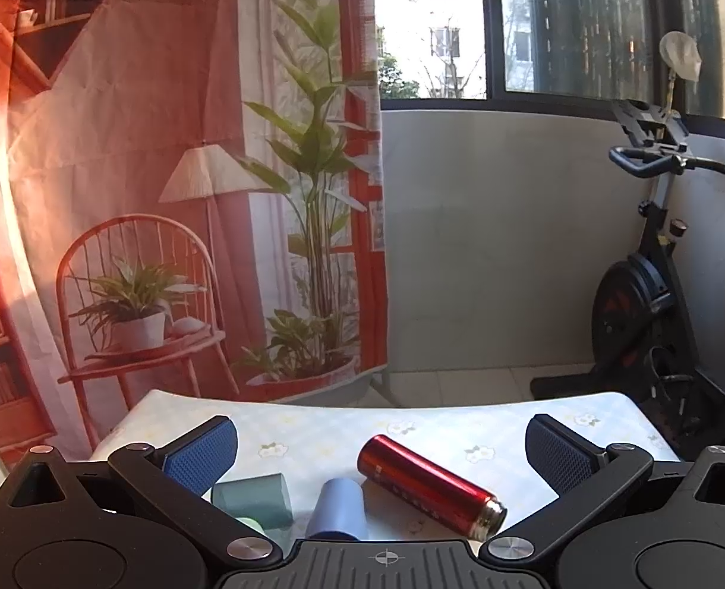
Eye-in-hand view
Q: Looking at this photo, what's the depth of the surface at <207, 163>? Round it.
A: About 0.91 meters from the camera.
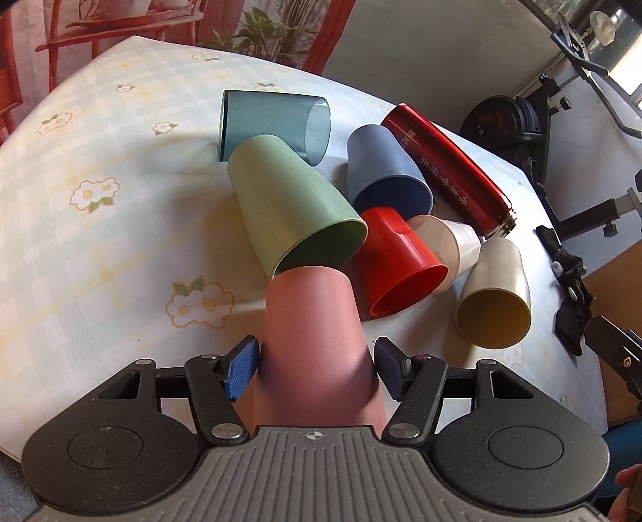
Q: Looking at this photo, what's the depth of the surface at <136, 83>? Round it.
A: About 0.25 meters from the camera.
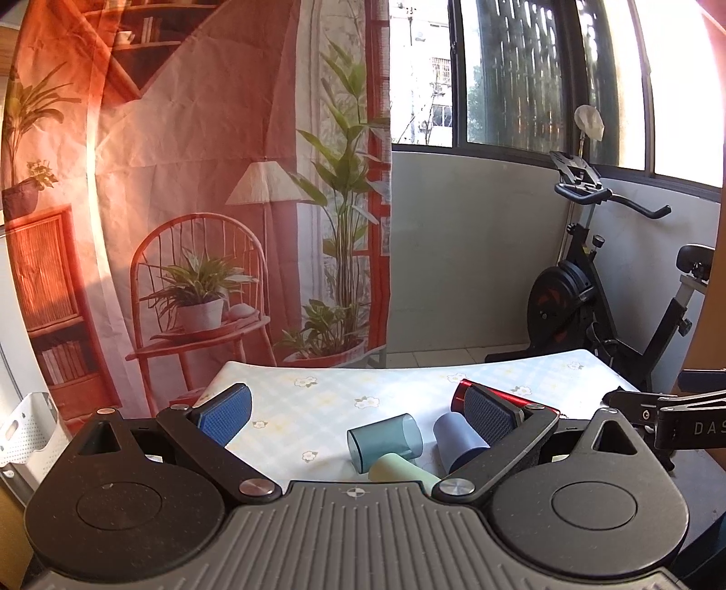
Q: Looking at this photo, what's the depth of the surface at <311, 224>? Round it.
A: About 0.98 meters from the camera.
